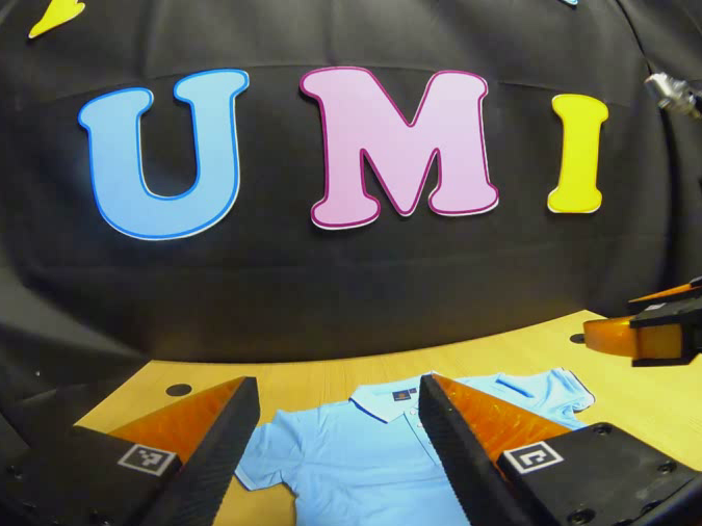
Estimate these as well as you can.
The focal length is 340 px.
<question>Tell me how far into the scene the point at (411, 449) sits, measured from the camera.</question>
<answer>about 381 millimetres</answer>
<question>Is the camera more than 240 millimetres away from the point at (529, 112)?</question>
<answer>yes</answer>
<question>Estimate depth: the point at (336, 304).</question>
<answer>about 624 millimetres</answer>
